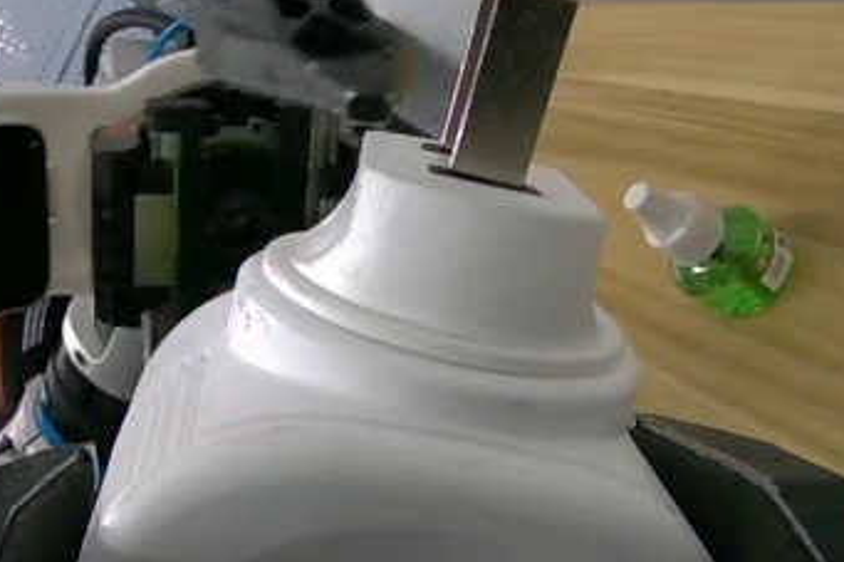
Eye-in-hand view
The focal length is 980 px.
**Question:** Determine the 3D coordinates of the green bottle in the camera frame, defined as x forward, y left, z up, and express them in cm.
**Answer:** 40.5, -19.0, 4.2

